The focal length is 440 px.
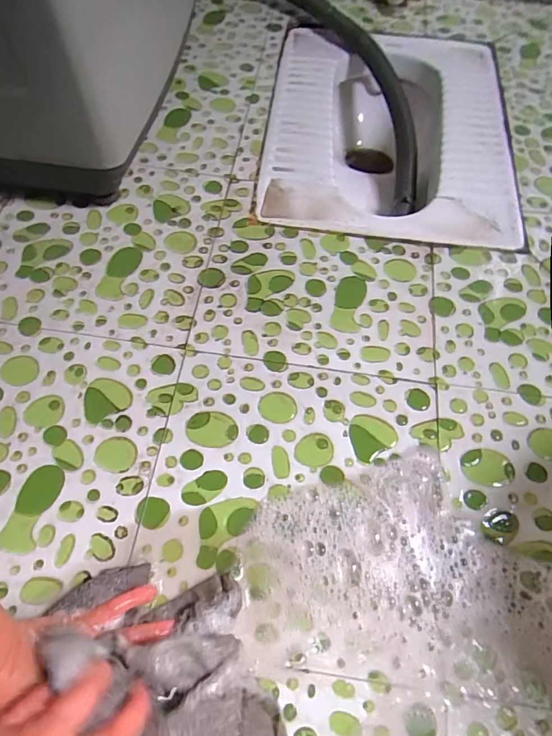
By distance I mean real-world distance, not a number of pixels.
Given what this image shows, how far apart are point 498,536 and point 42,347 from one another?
0.536m

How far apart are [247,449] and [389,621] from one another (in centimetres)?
21.0

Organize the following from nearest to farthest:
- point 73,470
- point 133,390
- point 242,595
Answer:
point 242,595, point 73,470, point 133,390

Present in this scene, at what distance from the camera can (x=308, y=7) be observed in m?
0.871

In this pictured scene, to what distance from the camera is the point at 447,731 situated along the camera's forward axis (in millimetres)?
371

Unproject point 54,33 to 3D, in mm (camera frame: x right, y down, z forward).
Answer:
(-204, -308, 408)

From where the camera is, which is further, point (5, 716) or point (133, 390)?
point (133, 390)

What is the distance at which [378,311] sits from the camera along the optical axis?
56.7cm

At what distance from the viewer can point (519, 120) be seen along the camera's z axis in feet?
2.486

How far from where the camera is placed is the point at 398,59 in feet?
2.895

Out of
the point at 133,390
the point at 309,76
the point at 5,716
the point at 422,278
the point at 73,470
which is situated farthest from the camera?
the point at 309,76

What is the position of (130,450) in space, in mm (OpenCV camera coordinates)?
(-155, 89, 473)

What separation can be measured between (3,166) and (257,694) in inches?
25.58

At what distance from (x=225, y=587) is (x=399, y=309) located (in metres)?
0.382

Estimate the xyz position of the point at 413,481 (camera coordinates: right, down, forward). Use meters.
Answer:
(0.144, 0.118, 0.463)

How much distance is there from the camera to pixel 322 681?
385 millimetres

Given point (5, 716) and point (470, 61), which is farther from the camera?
point (470, 61)

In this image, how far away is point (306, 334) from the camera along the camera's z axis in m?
0.548

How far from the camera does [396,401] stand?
509 millimetres

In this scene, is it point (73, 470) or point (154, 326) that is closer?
point (73, 470)

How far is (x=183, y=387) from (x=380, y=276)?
0.298 meters

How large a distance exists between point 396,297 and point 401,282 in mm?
26

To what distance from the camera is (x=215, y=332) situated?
54.5 centimetres
